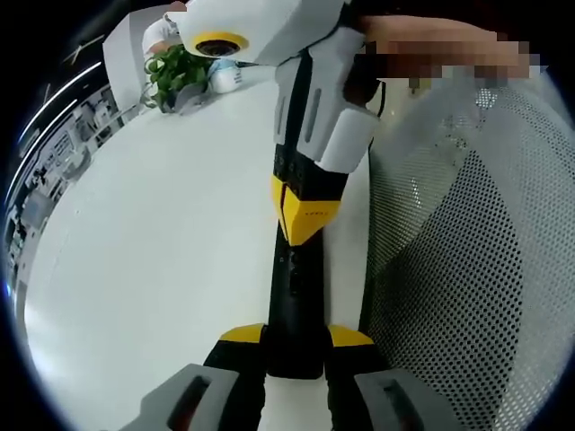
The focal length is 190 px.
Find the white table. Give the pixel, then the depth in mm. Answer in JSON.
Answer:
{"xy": [153, 233], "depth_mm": 178}

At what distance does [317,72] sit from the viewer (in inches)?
2.52

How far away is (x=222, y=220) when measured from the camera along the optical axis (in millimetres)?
185

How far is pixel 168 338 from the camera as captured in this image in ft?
0.382

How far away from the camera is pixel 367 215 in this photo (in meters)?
0.172

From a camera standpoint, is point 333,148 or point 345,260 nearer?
point 333,148

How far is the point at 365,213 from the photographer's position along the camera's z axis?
17.3 centimetres

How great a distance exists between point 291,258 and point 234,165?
0.167m

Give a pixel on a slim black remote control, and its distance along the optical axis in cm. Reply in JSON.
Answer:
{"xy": [294, 292], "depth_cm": 12.4}

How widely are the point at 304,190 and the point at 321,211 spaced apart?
19mm

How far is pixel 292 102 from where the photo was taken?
0.097 meters

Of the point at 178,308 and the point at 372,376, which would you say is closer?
the point at 372,376

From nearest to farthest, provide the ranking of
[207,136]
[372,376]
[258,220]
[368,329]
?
[372,376] < [368,329] < [258,220] < [207,136]

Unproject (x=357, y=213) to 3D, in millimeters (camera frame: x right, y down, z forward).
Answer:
(57, -16, 175)

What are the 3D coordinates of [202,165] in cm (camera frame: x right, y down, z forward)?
(-13.9, -9.5, 24.2)

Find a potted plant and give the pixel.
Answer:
(180, 72)

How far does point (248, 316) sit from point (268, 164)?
182mm

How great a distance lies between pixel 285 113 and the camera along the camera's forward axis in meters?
0.104

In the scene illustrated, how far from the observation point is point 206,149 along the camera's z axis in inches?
10.58

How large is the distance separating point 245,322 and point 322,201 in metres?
0.106
